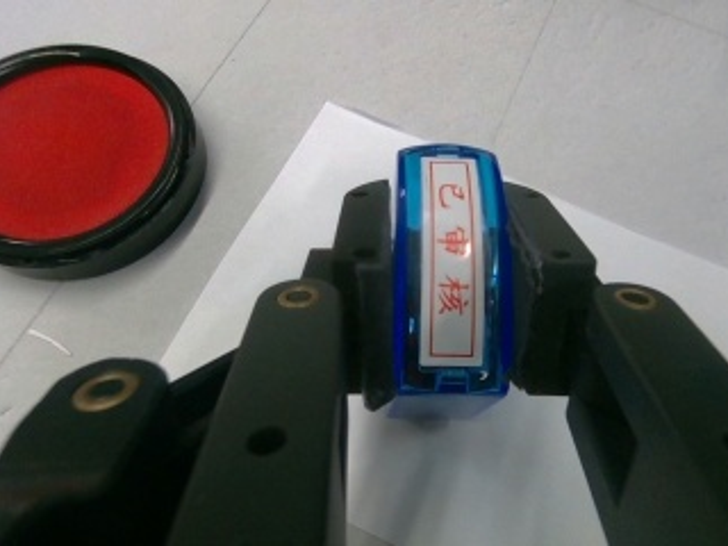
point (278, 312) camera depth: 2.9 in
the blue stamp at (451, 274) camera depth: 3.1 in
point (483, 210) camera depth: 3.3 in
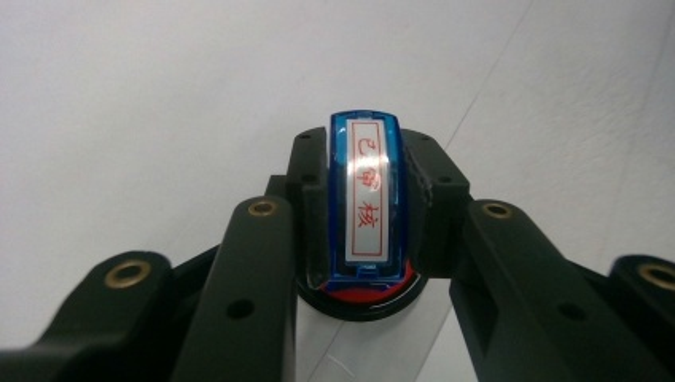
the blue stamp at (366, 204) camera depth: 3.6 in
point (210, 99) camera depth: 7.1 in
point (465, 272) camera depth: 3.1 in
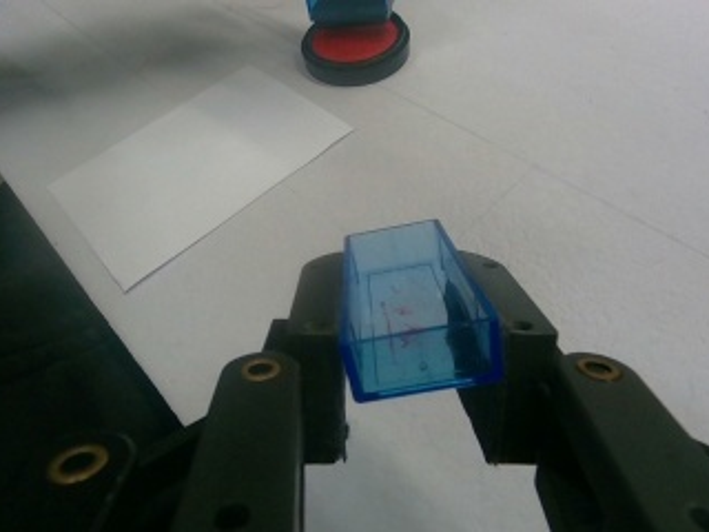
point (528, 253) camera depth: 8.4 in
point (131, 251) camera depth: 9.5 in
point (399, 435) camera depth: 7.0 in
